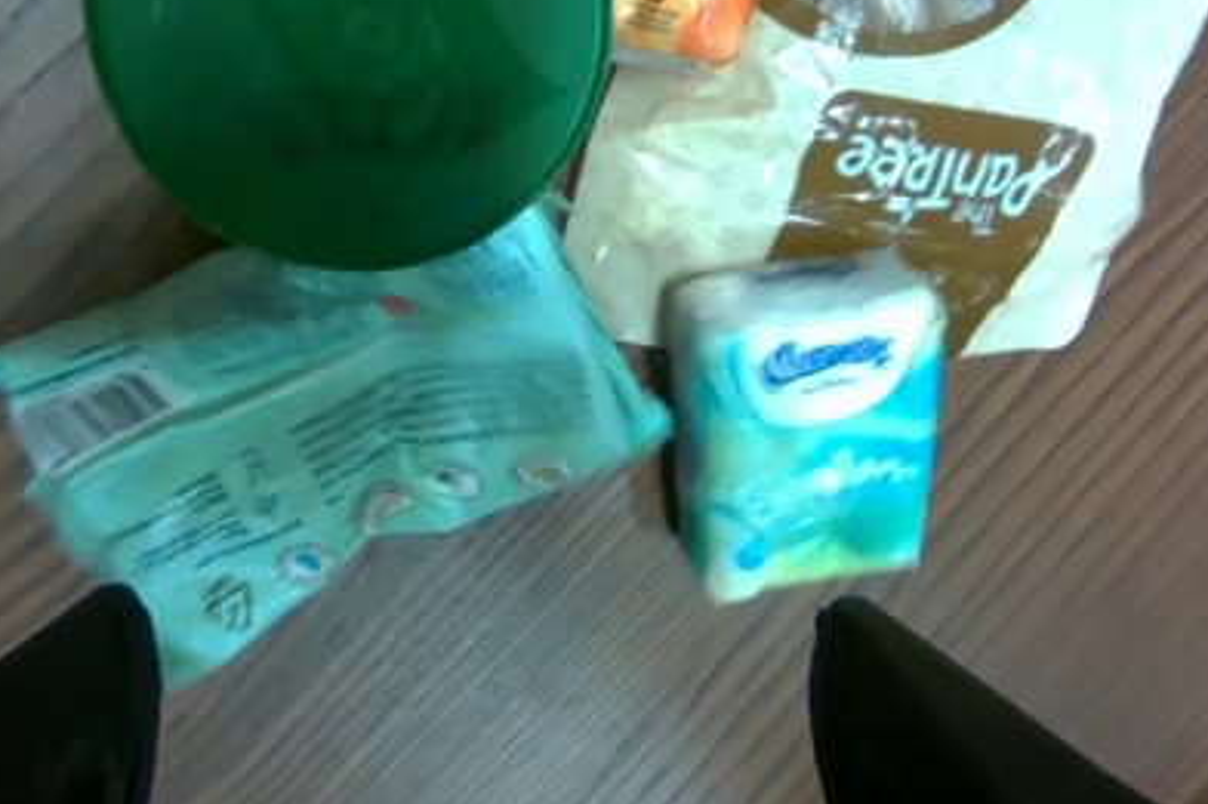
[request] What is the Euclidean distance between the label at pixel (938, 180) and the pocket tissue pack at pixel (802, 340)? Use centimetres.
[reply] roughly 5.0 cm
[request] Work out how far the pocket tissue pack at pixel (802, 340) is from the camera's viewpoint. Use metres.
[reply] That's 0.201 m.
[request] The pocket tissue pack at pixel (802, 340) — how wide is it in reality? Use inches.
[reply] Just about 2.2 in.
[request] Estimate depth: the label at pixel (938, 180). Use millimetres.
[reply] Depth: 216 mm.
